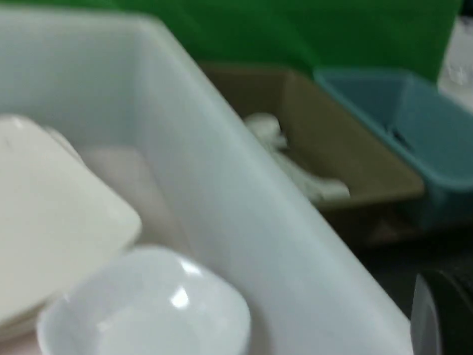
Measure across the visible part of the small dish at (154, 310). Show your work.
Actual span ≈ 12.9 cm
Edge pixels: (52, 304), (246, 304)
Apparent span = 246 - 52 = 194 px
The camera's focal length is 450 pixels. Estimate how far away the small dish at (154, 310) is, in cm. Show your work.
Distance from the camera = focal length · actual span / apparent span = 450 · 12.9 / 194 = 29.9 cm
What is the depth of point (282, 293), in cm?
30.2
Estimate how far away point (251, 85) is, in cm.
64.5
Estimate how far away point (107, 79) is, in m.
0.505
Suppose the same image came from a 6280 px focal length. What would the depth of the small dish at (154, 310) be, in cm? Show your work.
Distance from the camera = focal length · actual span / apparent span = 6280 · 12.9 / 194 = 417.6 cm
